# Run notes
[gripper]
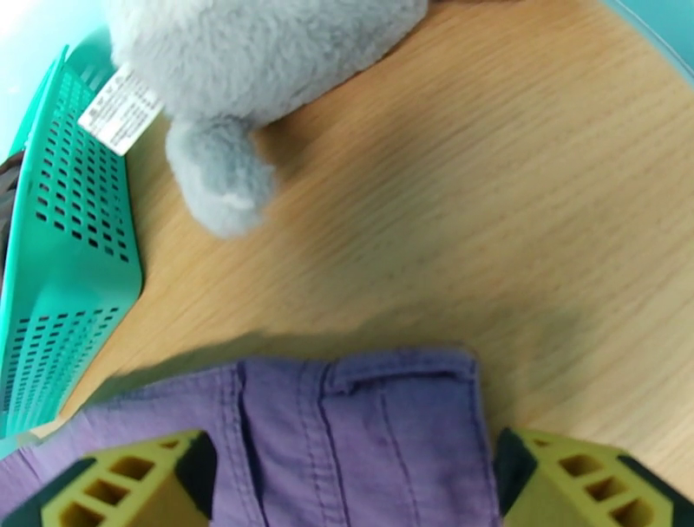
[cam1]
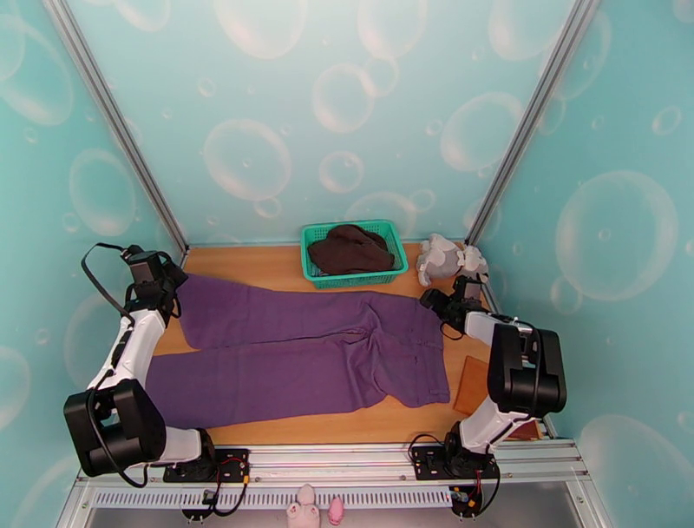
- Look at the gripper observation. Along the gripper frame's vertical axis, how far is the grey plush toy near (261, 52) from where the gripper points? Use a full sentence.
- According to the wrist camera, the grey plush toy near (261, 52) sits relative to the claw's center line at 10.3cm up.
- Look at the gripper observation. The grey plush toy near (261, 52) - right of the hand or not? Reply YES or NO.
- NO
